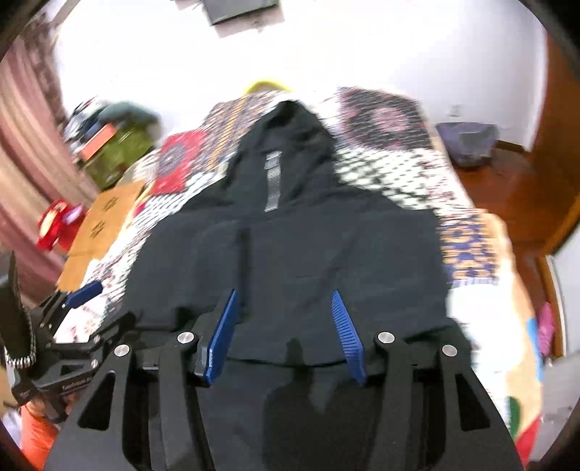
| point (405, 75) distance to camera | 88.4 cm |
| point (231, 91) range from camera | 114.7 cm |
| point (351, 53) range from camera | 85.9 cm |
